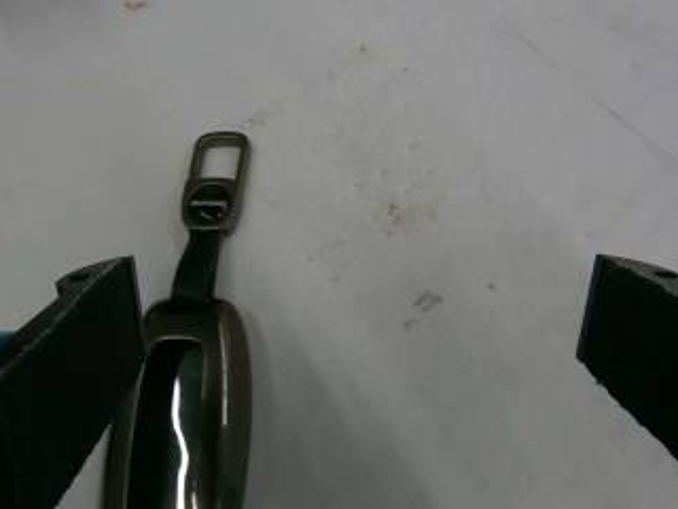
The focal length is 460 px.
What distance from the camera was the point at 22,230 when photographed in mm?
168

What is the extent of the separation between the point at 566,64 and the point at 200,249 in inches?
6.14

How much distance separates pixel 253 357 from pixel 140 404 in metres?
0.04

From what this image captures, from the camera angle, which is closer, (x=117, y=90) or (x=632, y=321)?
(x=632, y=321)

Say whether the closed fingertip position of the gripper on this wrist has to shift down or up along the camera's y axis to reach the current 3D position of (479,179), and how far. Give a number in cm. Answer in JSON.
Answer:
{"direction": "up", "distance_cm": 3.3}

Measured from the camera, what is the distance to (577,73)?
0.18 metres

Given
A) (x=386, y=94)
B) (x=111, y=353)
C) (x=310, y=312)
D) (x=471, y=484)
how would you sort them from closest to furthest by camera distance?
(x=111, y=353)
(x=471, y=484)
(x=310, y=312)
(x=386, y=94)

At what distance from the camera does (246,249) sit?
0.16m

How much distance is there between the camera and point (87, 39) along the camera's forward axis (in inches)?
7.96

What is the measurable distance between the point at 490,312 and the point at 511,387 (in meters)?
0.02

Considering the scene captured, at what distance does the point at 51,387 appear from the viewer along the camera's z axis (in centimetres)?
6.5

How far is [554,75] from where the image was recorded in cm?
18.2

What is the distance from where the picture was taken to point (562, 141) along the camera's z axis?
0.17 m

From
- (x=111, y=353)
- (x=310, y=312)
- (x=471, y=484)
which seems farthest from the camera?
(x=310, y=312)

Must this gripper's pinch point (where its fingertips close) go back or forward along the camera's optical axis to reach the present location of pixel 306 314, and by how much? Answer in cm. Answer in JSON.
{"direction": "forward", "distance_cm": 3.8}

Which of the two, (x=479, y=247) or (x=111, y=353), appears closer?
(x=111, y=353)

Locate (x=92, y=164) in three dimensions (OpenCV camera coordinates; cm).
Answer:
(-9.8, -3.6, 17.7)

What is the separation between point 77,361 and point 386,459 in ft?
0.31

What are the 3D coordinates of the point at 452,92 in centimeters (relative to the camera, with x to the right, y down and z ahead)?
(4.4, -6.3, 18.1)

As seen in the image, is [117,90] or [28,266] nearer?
[28,266]

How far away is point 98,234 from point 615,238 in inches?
7.09

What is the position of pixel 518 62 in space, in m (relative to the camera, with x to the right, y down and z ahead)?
(0.070, -0.075, 0.185)

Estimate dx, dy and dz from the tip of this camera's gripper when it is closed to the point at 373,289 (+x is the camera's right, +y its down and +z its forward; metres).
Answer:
(0.009, 0.005, 0.040)

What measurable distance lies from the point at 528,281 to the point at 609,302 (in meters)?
0.07

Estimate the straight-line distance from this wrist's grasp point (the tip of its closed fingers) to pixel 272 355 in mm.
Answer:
49

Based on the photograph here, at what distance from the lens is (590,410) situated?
137 mm

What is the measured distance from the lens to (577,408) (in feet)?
0.45
